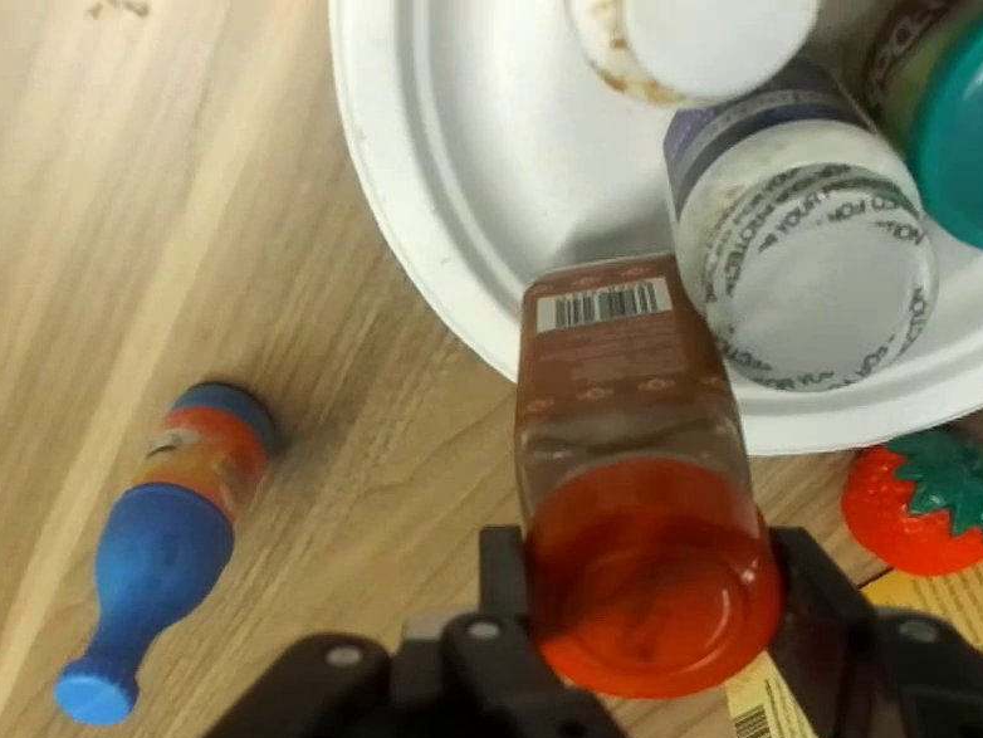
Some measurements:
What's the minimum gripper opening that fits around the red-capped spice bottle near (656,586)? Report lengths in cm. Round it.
Approximately 4 cm.

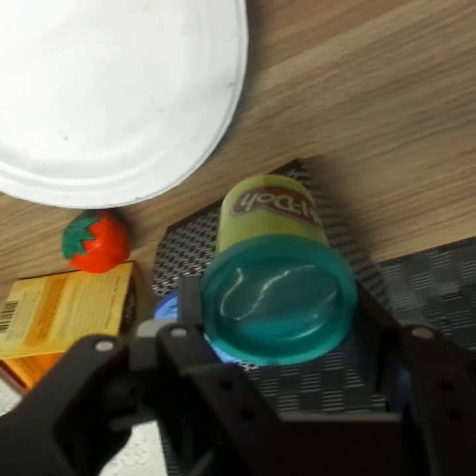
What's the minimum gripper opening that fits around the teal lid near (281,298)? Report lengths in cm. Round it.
Approximately 5 cm.

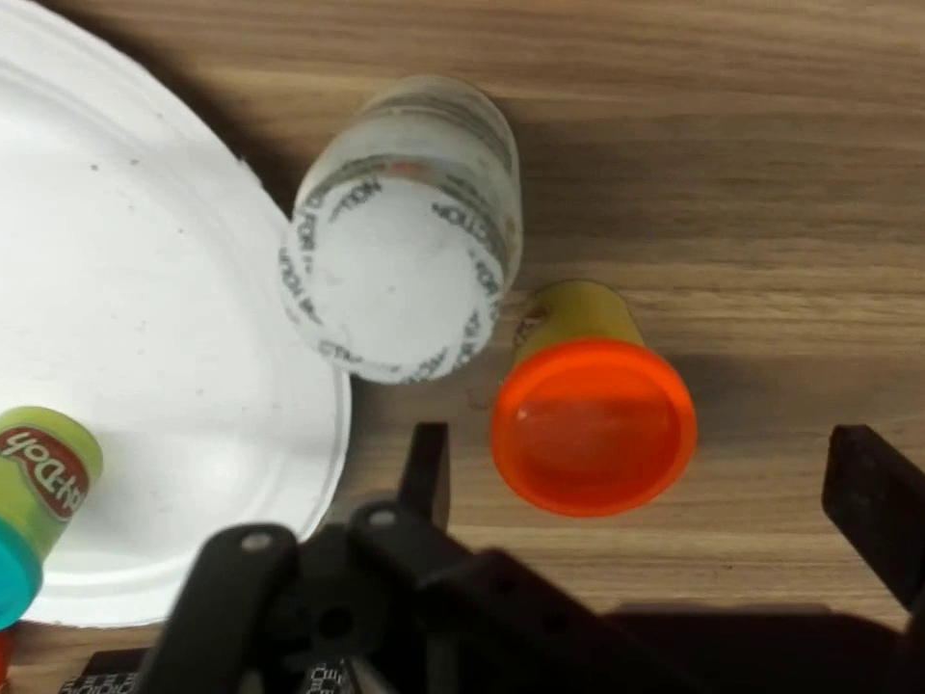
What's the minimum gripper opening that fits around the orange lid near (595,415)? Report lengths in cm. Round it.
Approximately 5 cm.

